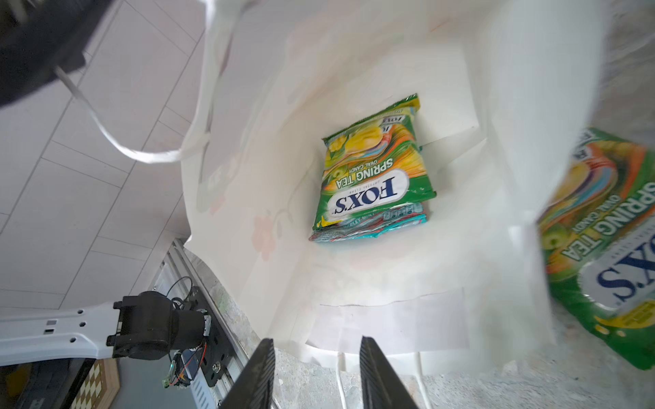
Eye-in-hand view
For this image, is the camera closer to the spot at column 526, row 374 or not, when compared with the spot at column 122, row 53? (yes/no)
yes

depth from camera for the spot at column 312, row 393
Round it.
around 12 inches

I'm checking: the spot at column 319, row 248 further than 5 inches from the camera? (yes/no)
yes

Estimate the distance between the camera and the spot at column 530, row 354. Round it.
around 8 inches

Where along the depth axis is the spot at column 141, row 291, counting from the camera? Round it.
around 26 inches

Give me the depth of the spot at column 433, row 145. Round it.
around 12 inches

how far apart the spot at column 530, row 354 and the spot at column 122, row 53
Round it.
around 31 inches

